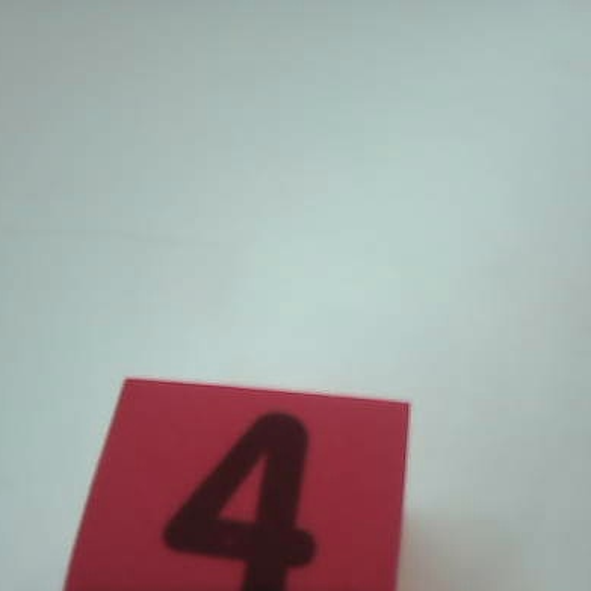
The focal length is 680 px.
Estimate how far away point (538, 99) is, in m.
0.215
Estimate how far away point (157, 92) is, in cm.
23.3
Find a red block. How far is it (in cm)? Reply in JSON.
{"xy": [235, 570], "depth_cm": 9.7}
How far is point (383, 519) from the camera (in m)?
0.100
